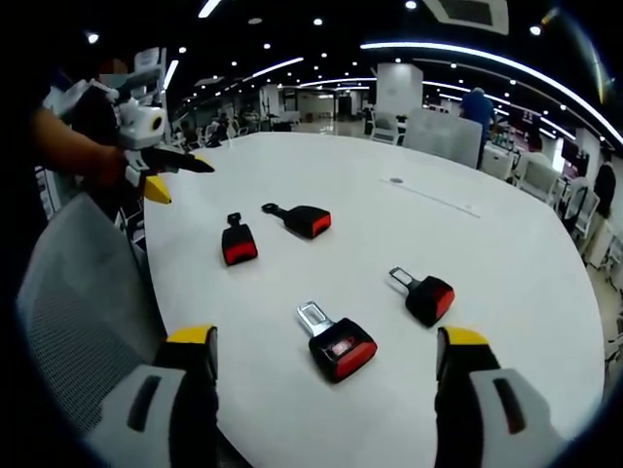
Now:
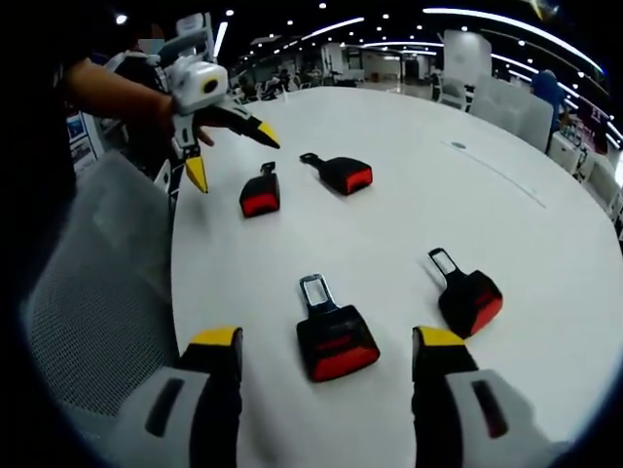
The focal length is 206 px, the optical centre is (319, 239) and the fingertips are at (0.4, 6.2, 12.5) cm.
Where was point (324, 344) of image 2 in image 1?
[335, 349]
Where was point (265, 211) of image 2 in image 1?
[245, 258]
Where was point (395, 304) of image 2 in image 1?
[374, 313]
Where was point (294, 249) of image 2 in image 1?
[280, 286]
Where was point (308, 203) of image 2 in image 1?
[280, 248]
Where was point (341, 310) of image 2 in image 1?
[338, 323]
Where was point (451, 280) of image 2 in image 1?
[411, 287]
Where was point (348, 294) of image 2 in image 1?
[337, 313]
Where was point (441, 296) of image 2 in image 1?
[406, 300]
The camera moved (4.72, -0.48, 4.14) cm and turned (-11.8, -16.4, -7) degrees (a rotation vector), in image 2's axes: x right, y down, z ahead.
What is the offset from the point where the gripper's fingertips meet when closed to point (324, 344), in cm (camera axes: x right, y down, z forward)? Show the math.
Match in image 1: (335, 349)
Lens distortion: small
With the camera's turn undone = (335, 349) rotated by (11.8, 16.4, 7) degrees = (382, 308)
Disparity in x = 382 - 324 = 58 px
Pixels from centre = 382 - 319 = 63 px
Depth = (focal length · move right - pixels from centre · move ahead) / disparity = (206 · 4.72 - 63 · 4.14) / 58 = (972.32 - 260.82) / 58 = 711.5 / 58 = 12.3 cm
Right of the camera ≈ 0.3 cm
Down from the camera ≈ 6.8 cm
Offset = (right, down, depth) - fingertips = (0.3, 6.8, 12.3) - (0.4, 6.2, 12.5) = (-0.1, 0.6, -0.2) cm
Between the fingers? yes
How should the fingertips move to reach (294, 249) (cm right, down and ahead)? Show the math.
Match in image 1: (280, 286)
Lens distortion: small
With the camera's turn undone = (280, 286) rotated by (11.8, 16.4, 7) degrees = (337, 241)
Disparity in x = 337 - 294 = 43 px
Pixels from centre = 337 - 319 = 18 px
Depth = (focal length · move right - pixels from centre · move ahead) / disparity = (206 · 4.72 - 18 · 4.14) / 43 = (972.32 - 74.52) / 43 = 897.8 / 43 = 20.9 cm
Right of the camera = (x - centre x) · depth / focal length = (294 - 319) · 20.9 / 206 = -2.5 cm
Down from the camera = (y - centre y) · depth / focal length = (249 - 239) · 20.9 / 206 = 1.0 cm
Offset = (right, down, depth) - fingertips = (-2.5, 1.0, 20.9) - (0.4, 6.2, 12.5) = (-2.9, -5.2, 8.4) cm
Between the fingers? no
